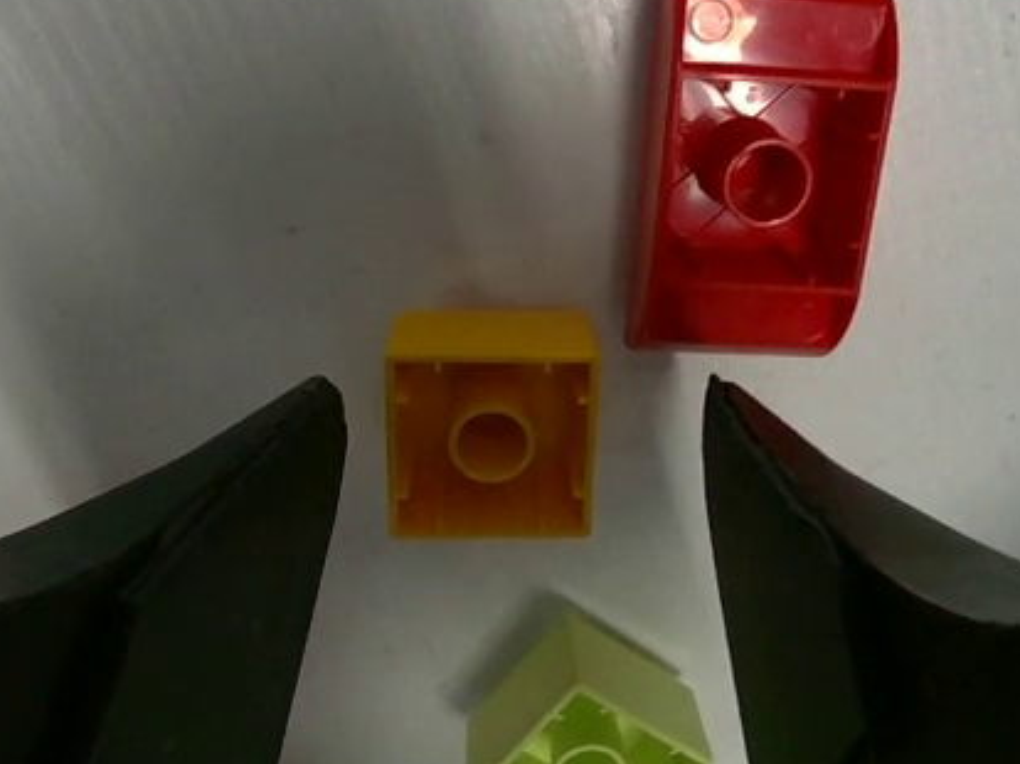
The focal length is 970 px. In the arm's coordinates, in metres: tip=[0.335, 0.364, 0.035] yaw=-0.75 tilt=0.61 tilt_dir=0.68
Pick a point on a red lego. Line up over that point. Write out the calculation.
Red lego: at (772, 82)
Spot straight below the gripper: (521, 400)
Gap right in the image: about 0.034 m
Gap up in the image: about 0.048 m
Image right, in the arm's axes = (cos(yaw), sin(yaw)) = (cos(-0.75), sin(-0.75)) = (0.732, -0.682)
Image up, in the arm's axes = (-sin(yaw), cos(yaw)) = (0.682, 0.732)
Move = gap right * image right + gap up * image up = 0.034 * (0.732, -0.682) + 0.048 * (0.682, 0.732) = (0.058, 0.012) m
Target = tip + move = (0.335, 0.364) + (0.058, 0.012) = (0.393, 0.376) m
Distance to move = sqrt(0.058^2 + 0.012^2) = 0.059 m
Lined up before the move (within 0.02 m)? 0.059 >= 0.02, so no
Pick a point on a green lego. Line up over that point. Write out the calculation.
Green lego: at (587, 740)
Spot straight below the gripper: (521, 400)
Gap right in the image: about 0.011 m
Gap up in the image: about -0.065 m
Image right, in the arm's axes = (cos(yaw), sin(yaw)) = (cos(-0.75), sin(-0.75)) = (0.732, -0.682)
Image up, in the arm's axes = (-sin(yaw), cos(yaw)) = (0.682, 0.732)
Move = gap right * image right + gap up * image up = 0.011 * (0.732, -0.682) + (-0.065) * (0.682, 0.732) = (-0.036, -0.055) m
Target = tip + move = (0.335, 0.364) + (-0.036, -0.055) = (0.299, 0.309) m
Distance to move = sqrt((-0.036)^2 + (-0.055)^2) = 0.066 m
Lined up before the move (within 0.02 m)? 0.066 >= 0.02, so no
